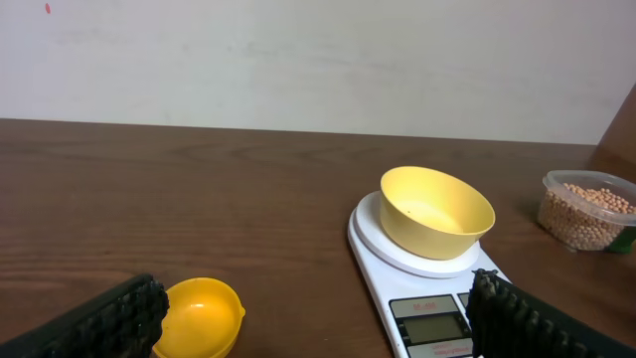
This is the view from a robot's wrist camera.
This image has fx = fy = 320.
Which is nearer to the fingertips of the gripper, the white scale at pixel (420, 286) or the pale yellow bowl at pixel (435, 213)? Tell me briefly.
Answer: Pretty sure it's the white scale.
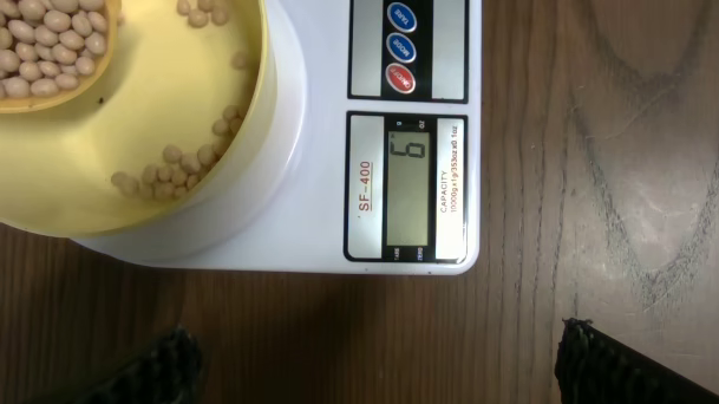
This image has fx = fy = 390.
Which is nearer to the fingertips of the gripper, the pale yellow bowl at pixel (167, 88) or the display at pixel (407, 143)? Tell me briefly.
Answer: Pretty sure it's the display.
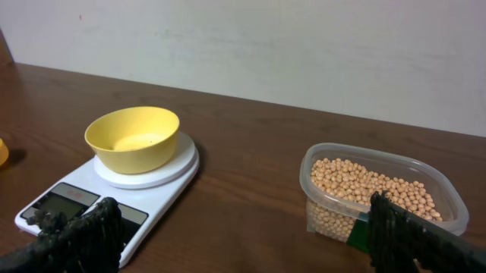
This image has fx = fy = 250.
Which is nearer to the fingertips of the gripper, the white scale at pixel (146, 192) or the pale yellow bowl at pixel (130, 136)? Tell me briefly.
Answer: Pretty sure it's the white scale.
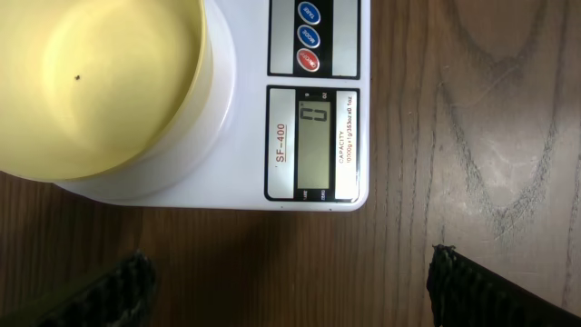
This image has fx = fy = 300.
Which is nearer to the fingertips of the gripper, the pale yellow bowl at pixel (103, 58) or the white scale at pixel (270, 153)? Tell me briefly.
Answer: Pretty sure it's the white scale.
